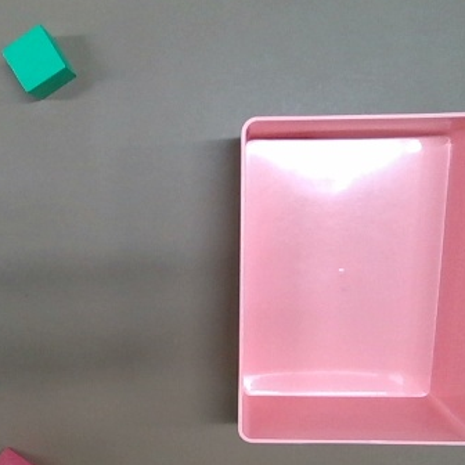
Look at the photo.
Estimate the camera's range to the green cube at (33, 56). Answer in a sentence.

Along the camera's viewing axis, the green cube at (33, 56) is 21.2 inches out.

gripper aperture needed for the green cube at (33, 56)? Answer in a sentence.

The real-world width of the green cube at (33, 56) is close to 2.1 inches.

